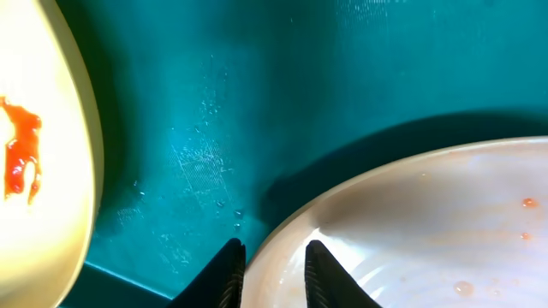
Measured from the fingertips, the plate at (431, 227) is 5.5 centimetres away.
